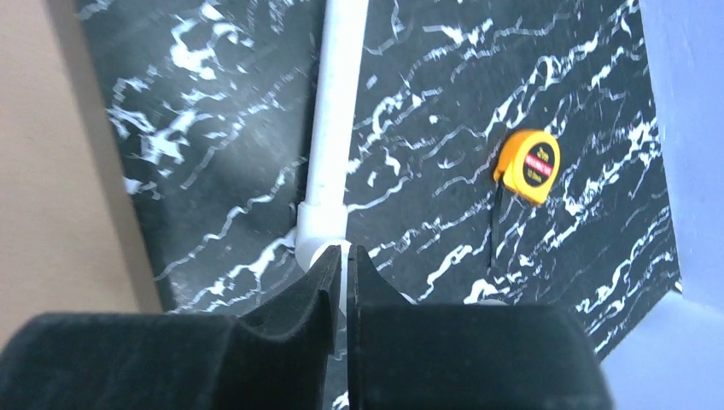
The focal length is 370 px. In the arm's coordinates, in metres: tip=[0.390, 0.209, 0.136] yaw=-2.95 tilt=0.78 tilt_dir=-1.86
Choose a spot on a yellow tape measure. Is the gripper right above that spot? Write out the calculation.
Yellow tape measure: at (528, 162)
Where the gripper would land: (277, 204)
Offset right in the picture ≈ 0.208 m
Offset up in the picture ≈ 0.023 m
Picture right, in the arm's axes = (cos(yaw), sin(yaw)) = (cos(-2.95), sin(-2.95)) = (-0.982, -0.190)
Picture up, in the arm's axes = (-sin(yaw), cos(yaw)) = (0.190, -0.982)
Move = offset right × picture right + offset up × picture up = 0.208 × (-0.982, -0.190) + 0.023 × (0.190, -0.982) = (-0.200, -0.062) m
Goal = tip + move = (0.390, 0.209) + (-0.200, -0.062) = (0.190, 0.147) m
Distance to move = √((-0.200)² + (-0.062)²) = 0.209 m
Lined up (within 0.02 m)? 0.209 ≥ 0.02, so no
